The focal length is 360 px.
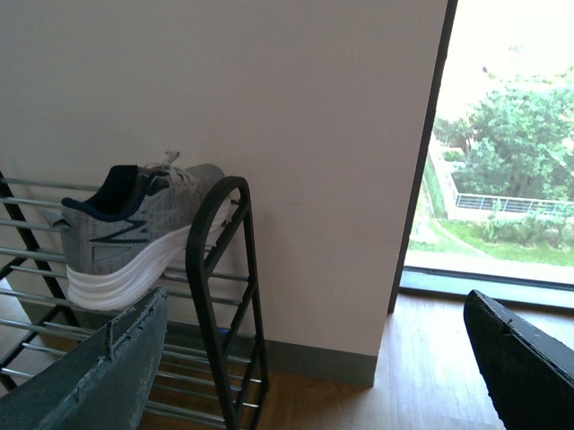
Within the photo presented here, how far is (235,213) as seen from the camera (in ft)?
1.722

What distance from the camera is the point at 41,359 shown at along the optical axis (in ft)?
2.930

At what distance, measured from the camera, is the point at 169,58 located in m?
0.515

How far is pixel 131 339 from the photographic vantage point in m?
0.078

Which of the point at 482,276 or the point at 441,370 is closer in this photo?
the point at 441,370

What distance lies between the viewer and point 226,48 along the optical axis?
1.616 feet

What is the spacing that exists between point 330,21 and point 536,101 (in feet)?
2.197

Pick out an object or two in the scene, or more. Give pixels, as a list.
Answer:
- tall window (502, 152)

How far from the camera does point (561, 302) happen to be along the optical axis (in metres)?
1.092

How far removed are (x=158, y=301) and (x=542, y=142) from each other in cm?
108.3

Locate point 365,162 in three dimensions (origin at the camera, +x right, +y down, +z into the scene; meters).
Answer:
(0.120, -0.087, 0.547)

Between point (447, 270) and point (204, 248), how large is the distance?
1.060 metres

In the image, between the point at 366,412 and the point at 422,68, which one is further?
the point at 366,412

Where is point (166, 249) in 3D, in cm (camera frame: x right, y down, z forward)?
(-13.5, 3.4, 40.0)

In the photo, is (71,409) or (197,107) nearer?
(71,409)

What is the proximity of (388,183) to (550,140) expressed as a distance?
2.050 feet

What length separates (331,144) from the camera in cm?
53.9

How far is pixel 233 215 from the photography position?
519mm
